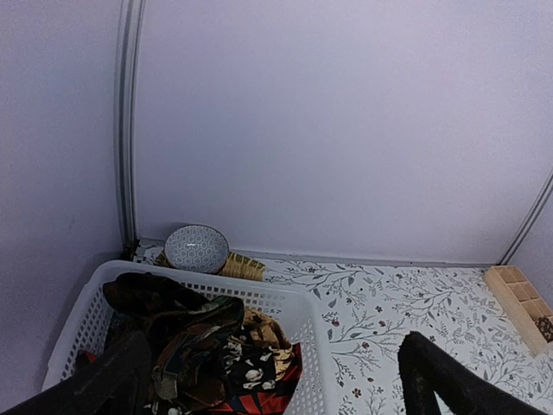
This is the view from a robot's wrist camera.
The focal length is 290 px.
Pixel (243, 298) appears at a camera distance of 443 mm.
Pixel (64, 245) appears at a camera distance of 334 mm.
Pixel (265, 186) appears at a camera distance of 595 mm.
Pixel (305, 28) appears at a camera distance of 439 mm.
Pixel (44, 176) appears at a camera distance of 267 mm.
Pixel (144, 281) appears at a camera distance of 364 mm.
